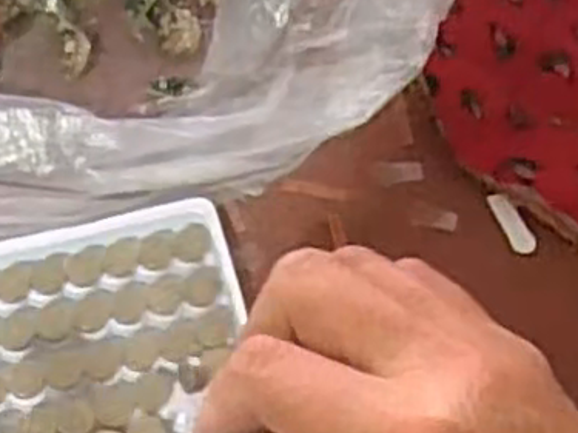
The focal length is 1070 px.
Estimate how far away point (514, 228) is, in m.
0.361
